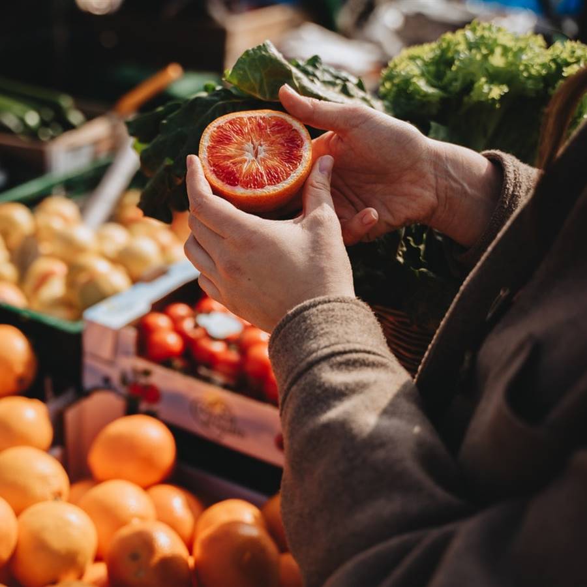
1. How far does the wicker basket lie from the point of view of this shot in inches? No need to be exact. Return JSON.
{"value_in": 29}
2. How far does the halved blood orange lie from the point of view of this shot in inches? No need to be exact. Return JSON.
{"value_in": 27}
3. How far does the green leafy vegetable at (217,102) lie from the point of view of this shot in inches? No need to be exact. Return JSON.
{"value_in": 29}
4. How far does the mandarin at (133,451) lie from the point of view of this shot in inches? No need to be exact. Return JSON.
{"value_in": 32}
